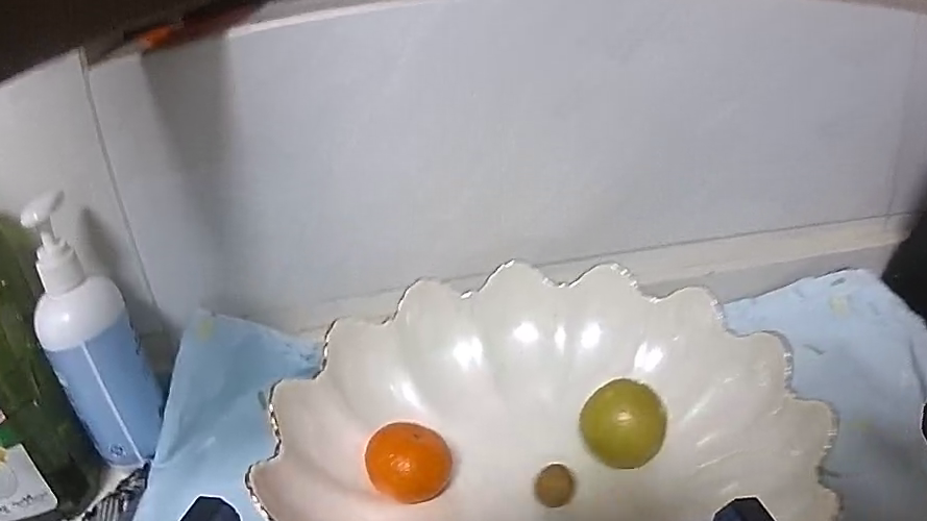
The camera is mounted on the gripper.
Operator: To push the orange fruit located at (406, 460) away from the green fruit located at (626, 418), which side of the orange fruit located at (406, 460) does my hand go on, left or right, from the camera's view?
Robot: right
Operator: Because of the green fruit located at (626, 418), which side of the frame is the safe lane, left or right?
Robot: left
